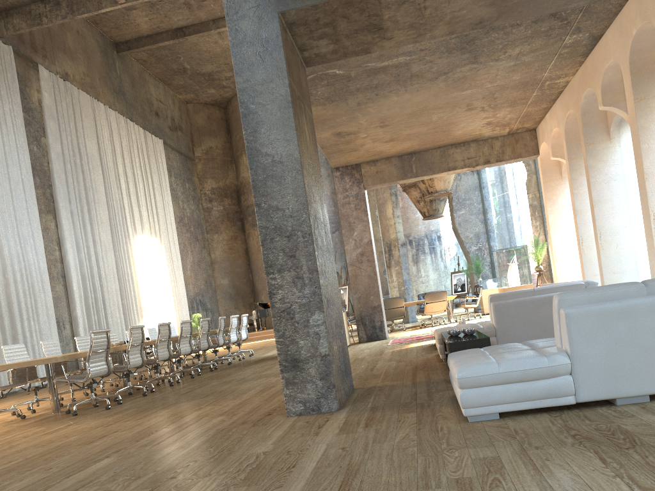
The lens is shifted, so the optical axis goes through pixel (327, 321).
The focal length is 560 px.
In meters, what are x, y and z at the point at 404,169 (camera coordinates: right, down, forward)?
(1.64, -3.23, 11.97)

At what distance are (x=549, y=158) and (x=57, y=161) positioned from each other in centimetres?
1279

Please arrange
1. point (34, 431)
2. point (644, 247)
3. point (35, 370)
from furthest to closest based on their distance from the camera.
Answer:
point (644, 247)
point (35, 370)
point (34, 431)

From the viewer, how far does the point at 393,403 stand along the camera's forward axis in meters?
4.55

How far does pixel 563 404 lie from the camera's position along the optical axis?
3.42 m

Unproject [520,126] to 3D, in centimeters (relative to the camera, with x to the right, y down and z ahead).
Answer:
(383, -387, 1113)

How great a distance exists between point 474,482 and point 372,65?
624cm

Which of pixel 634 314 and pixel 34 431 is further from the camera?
pixel 34 431

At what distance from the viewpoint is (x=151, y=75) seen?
23.2m

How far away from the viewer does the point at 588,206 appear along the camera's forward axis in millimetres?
9677

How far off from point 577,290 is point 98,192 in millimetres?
16866

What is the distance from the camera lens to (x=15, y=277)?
43.5 ft

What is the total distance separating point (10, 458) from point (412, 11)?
5.10 meters

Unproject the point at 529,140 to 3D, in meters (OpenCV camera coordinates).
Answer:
(4.15, -3.71, 11.56)

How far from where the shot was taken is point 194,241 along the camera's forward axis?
25.2 meters

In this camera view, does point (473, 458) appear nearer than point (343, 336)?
Yes

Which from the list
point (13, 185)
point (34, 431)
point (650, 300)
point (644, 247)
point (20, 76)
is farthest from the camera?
point (644, 247)

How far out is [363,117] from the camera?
361 inches

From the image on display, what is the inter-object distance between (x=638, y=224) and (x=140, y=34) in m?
23.4

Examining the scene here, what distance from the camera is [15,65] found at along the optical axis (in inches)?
578

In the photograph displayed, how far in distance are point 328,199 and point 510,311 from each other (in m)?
21.0

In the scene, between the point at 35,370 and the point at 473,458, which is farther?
the point at 35,370

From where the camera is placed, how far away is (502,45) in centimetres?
720
